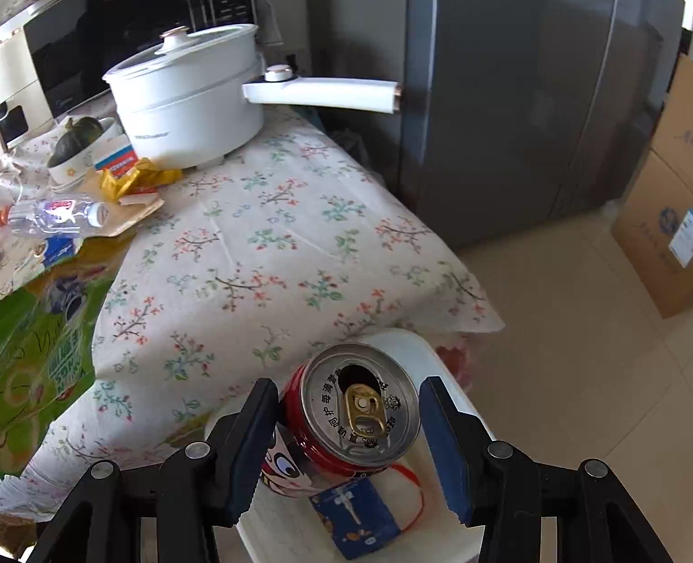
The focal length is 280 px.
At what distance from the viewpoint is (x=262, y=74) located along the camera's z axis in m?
0.409

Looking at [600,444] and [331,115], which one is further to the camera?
[331,115]

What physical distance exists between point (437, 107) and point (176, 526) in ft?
1.597

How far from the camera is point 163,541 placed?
42 mm

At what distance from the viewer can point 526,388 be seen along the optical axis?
0.508m

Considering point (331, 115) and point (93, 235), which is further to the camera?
point (331, 115)

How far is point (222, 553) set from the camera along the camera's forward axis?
363 mm

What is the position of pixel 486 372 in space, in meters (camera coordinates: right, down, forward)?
(0.249, 0.161, 0.535)

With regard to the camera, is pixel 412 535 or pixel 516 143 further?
pixel 516 143

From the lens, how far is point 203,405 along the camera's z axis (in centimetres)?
22.5

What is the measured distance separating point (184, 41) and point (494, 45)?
1.430 ft

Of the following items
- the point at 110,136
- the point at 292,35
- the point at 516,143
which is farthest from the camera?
the point at 292,35

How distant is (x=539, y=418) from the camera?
0.471 metres

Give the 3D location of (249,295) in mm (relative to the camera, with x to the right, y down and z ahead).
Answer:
(-85, 12, 280)

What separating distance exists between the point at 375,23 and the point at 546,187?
0.506 meters

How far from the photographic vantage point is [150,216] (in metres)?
0.364

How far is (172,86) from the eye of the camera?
12.18 inches

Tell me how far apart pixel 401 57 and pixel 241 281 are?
1.286ft

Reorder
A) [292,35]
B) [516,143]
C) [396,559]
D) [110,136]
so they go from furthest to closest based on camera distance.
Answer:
1. [292,35]
2. [516,143]
3. [110,136]
4. [396,559]

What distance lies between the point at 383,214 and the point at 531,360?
1.417 feet

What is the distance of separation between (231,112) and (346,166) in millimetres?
177

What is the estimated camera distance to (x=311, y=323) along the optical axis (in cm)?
25.9

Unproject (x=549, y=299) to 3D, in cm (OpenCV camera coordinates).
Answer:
(44.4, 3.7, 62.5)
